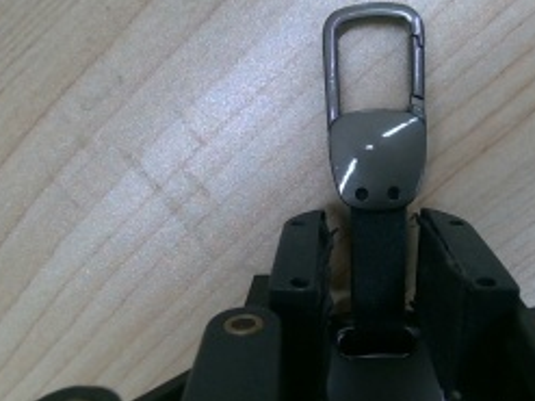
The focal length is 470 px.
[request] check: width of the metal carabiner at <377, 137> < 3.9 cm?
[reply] yes
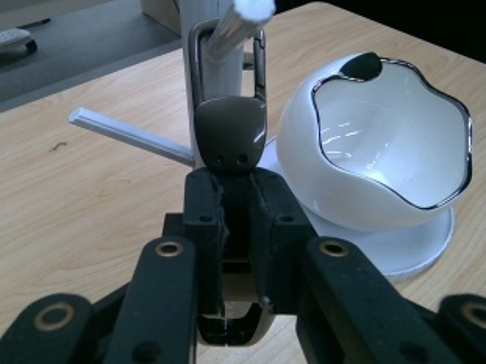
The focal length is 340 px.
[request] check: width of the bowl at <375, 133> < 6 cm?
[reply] no
